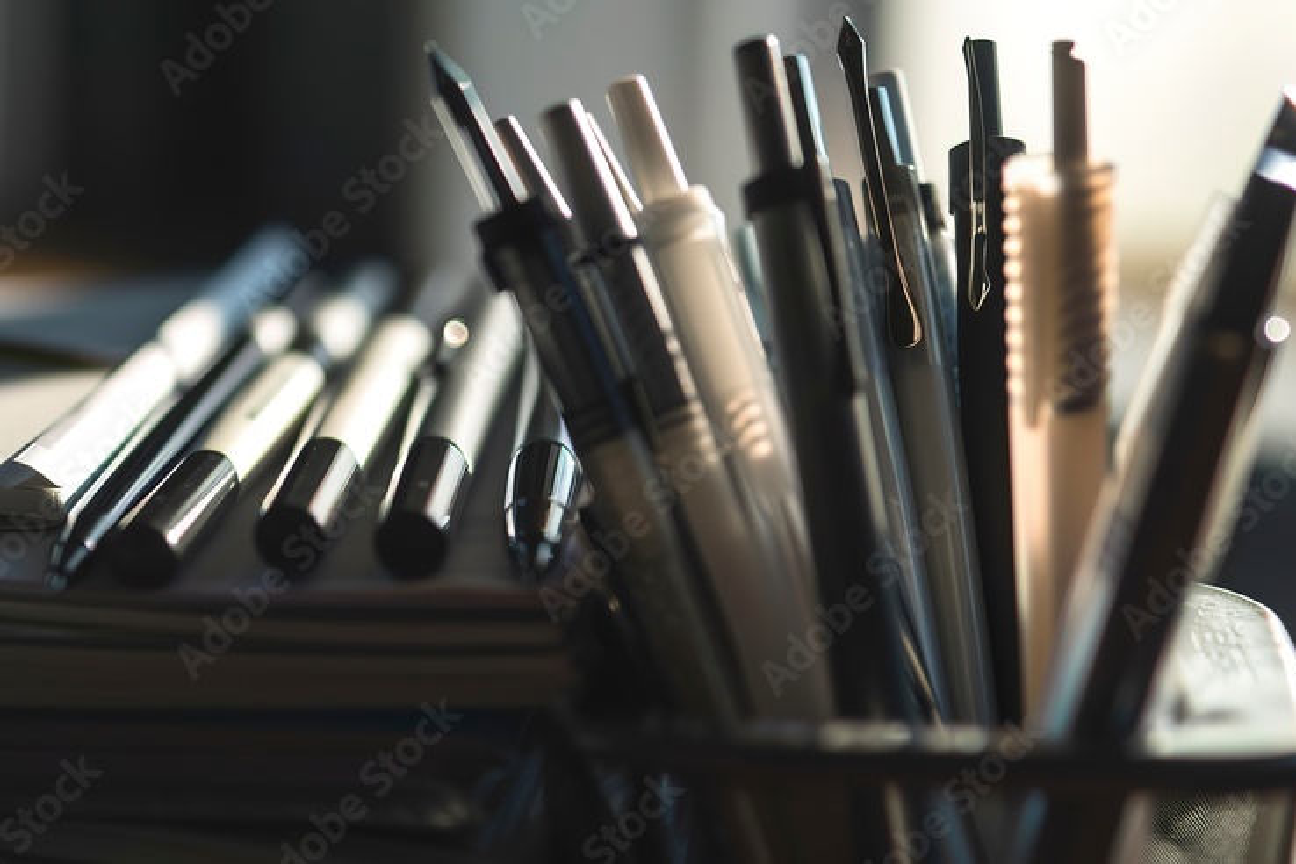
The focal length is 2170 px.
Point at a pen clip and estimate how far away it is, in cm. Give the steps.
Position in the image: (877, 194)
Opposite edges: (845, 18), (908, 348)
Size in pixels = √((908 − 845)² + (348 − 18)²) = 336 px
Physical size ≈ 5.4 cm
Depth = focal length × physical size ÷ size in pixels = 2170 × 5.4 ÷ 336 = 34.9 cm
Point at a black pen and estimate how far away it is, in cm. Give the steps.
Position in the image: (986, 355)
Opposite edges: (970, 39), (1001, 719)
Size in pixels = √((1001 − 970)² + (719 − 39)²) = 681 px
Physical size ≈ 10.9 cm
Depth = focal length × physical size ÷ size in pixels = 2170 × 10.9 ÷ 681 = 34.7 cm
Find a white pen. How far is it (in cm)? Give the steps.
Position in the image: (1056, 357)
Opposite edges: (1035, 710), (1066, 41)
Size in pixels = √((1066 − 1035)² + (710 − 41)²) = 670 px
Physical size ≈ 9.5 cm
Depth = focal length × physical size ÷ size in pixels = 2170 × 9.5 ÷ 670 = 30.8 cm
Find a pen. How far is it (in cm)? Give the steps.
Position in the image: (924, 420)
Opposite edges: (850, 25), (982, 720)
Size in pixels = √((982 − 850)² + (720 − 25)²) = 707 px
Physical size ≈ 11.0 cm
Depth = focal length × physical size ÷ size in pixels = 2170 × 11.0 ÷ 707 = 33.8 cm
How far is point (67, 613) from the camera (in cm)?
33.9
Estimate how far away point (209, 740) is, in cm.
36.4
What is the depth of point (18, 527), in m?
0.371
